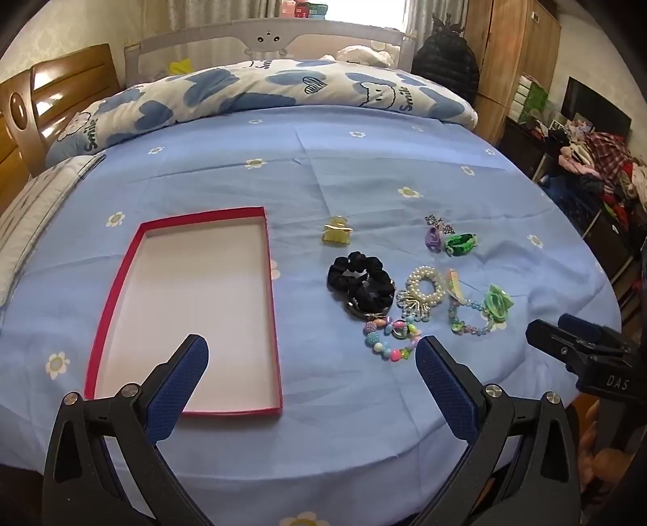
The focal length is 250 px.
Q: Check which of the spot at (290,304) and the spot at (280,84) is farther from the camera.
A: The spot at (280,84).
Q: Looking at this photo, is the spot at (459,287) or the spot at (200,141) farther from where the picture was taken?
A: The spot at (200,141).
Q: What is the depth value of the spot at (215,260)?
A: 32.1 centimeters.
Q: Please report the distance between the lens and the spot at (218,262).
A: 31.9 centimeters.
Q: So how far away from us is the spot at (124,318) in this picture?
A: 24.5 centimeters.
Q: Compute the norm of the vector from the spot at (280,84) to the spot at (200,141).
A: 38.2 centimeters.
